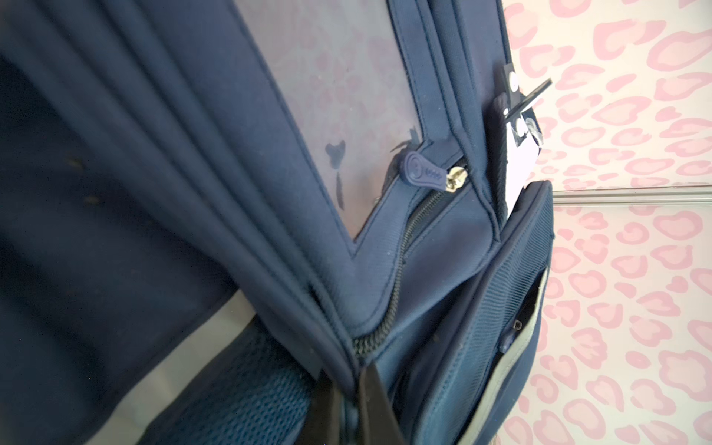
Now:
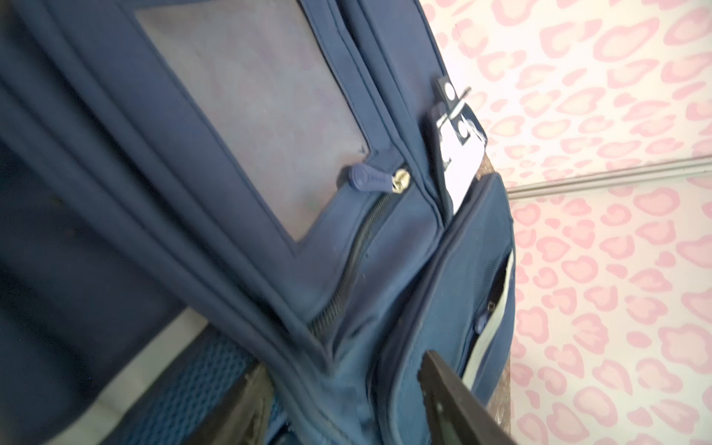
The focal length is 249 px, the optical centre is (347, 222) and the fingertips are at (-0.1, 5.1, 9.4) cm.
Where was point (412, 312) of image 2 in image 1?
[450, 330]
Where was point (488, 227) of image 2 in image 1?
[530, 239]
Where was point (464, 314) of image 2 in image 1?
[494, 333]
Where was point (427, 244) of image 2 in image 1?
[478, 257]
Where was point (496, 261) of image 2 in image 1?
[531, 277]
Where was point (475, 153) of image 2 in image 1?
[529, 157]
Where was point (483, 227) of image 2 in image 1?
[526, 240]
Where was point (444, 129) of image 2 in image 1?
[507, 125]
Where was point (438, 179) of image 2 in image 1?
[497, 182]
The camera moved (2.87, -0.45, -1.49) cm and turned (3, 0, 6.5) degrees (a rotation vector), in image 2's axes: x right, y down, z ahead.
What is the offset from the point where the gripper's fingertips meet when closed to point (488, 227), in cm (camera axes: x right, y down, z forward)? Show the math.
In image 1: (530, 239)
Lens distortion: small
Corrected for the turn = (530, 239) rotated by (-3, 0, -6.5) degrees = (532, 231)
Disparity in x = 532 − 488 = 44 px
Pixels from centre = 532 − 347 = 185 px
Depth = (focal length × move right − pixels from centre × move ahead) / disparity = (249 × 2.87 − 185 × (-1.49)) / 44 = (714.63 − (-275.65)) / 44 = 990.28 / 44 = 22.5 cm
Right of the camera = (x − centre x) × depth / focal length = (488 − 347) × 22.5 / 249 = 12.7 cm
Down from the camera = (y − centre y) × depth / focal length = (227 − 222) × 22.5 / 249 = 0.5 cm
From the fingertips = (right, down, depth) − fingertips = (12.7, 0.5, 22.5) − (-0.1, 5.1, 9.4) = (12.8, -4.6, 13.1) cm
If I closed now, would that point be between the fingertips? no
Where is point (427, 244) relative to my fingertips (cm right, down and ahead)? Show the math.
In image 1: (478, 257)
Lens distortion: small
Corrected for the turn = (478, 257) rotated by (-3, 0, -6.5) degrees = (483, 255)
Disparity in x = 483 − 427 = 56 px
Pixels from centre = 483 − 347 = 136 px
Depth = (focal length × move right − pixels from centre × move ahead) / disparity = (249 × 2.87 − 136 × (-1.49)) / 56 = (714.63 − (-202.64)) / 56 = 917.27 / 56 = 16.4 cm
Right of the camera = (x − centre x) × depth / focal length = (427 − 347) × 16.4 / 249 = 5.3 cm
Down from the camera = (y − centre y) × depth / focal length = (244 − 222) × 16.4 / 249 = 1.4 cm
From the fingertips = (right, down, depth) − fingertips = (5.3, 1.4, 16.4) − (-0.1, 5.1, 9.4) = (5.4, -3.7, 7.0) cm
If I closed now, would that point be between the fingertips? no
